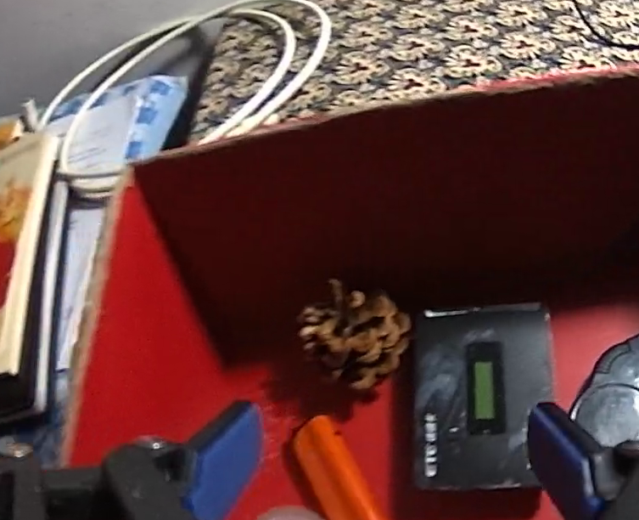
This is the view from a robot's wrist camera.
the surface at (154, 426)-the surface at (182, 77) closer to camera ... surface at (154, 426)
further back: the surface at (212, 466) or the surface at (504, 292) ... surface at (504, 292)
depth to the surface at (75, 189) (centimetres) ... 46.7
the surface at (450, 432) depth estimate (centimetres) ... 26.0
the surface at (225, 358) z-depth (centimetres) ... 33.4
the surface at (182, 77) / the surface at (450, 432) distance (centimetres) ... 43.6
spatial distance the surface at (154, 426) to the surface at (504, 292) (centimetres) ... 18.3
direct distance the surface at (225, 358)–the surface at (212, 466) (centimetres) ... 22.5
